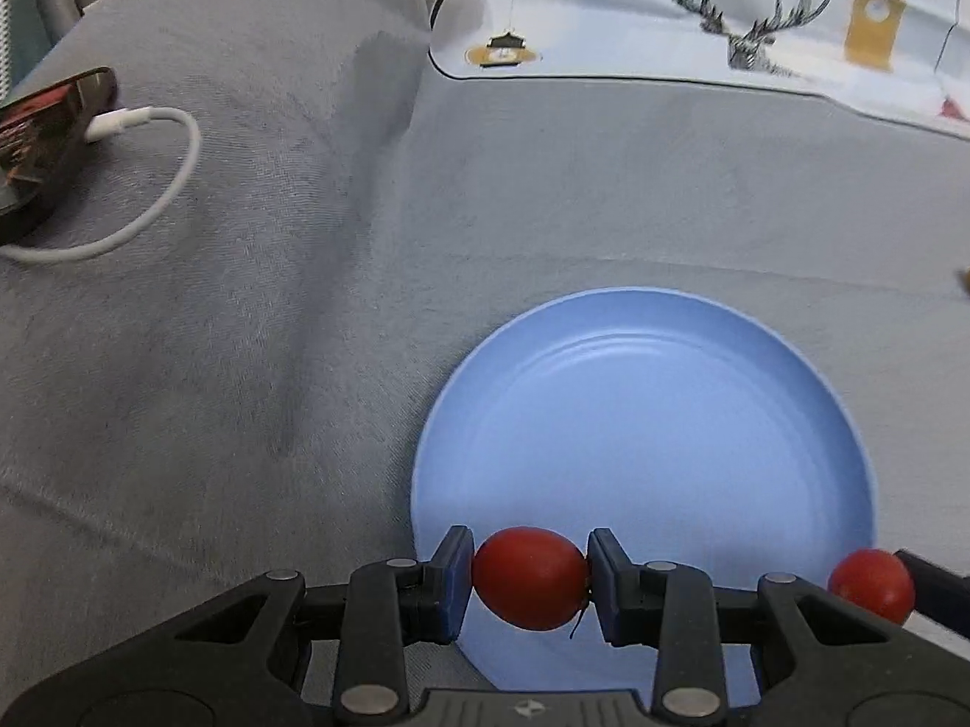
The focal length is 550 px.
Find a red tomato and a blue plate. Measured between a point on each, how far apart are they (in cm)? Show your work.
Red tomato: pixel (531, 575), depth ≈ 12.8 cm
Blue plate: pixel (661, 418), depth ≈ 24.7 cm
Difference across the image ≈ 6.9 cm
Depth difference = 24.7 - 12.8 = 11.9 cm
Distance = √(difference across the image² + depth difference²) = √(6.9² + 11.9²) = 13.8 cm
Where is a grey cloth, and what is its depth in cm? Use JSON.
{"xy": [187, 412], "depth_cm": 16.0}
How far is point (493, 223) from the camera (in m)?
0.31
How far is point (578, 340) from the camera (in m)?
0.26
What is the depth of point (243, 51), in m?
0.18
